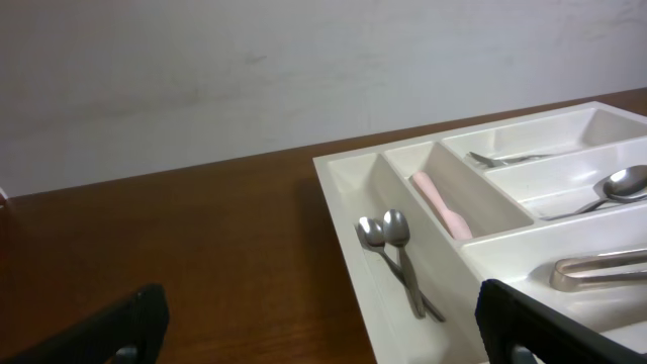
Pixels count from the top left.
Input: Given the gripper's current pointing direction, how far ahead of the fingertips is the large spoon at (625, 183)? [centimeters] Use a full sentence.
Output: The approach depth from the fingertips to the large spoon at (625, 183) is about 25 centimeters.
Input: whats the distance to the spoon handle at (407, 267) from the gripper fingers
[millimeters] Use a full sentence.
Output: From the fingertips, the distance to the spoon handle at (407, 267) comes to 246 millimeters.
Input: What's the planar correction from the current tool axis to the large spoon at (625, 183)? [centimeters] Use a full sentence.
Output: The gripper should go 34 centimeters to the right and 9 centimeters down.
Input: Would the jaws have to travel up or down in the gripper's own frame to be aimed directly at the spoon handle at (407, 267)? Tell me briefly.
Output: It's down.
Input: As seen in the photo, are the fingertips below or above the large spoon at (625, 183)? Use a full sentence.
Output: The fingertips appear below the large spoon at (625, 183) in the photo.
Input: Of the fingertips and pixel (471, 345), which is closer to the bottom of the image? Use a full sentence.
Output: Pixel (471, 345) is closer to the bottom edge than the fingertips.
